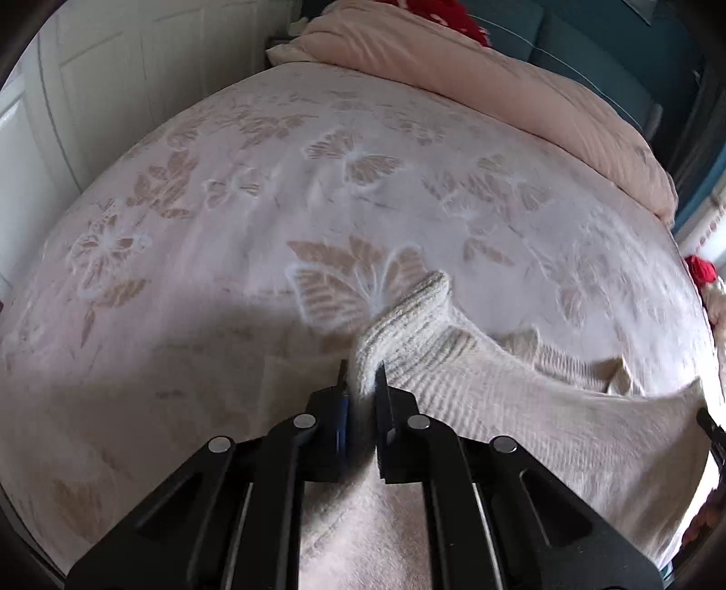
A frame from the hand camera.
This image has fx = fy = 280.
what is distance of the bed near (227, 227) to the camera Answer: 21.5 centimetres from the camera.
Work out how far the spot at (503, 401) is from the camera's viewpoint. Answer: Roughly 16.8 centimetres.
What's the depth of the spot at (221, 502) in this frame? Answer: It's 4.8 centimetres away.
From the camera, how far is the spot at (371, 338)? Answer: 12.5 centimetres from the camera.
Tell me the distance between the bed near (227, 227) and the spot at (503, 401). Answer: Somewhere around 25.6 centimetres.
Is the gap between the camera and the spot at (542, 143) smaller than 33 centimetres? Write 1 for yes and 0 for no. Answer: 0
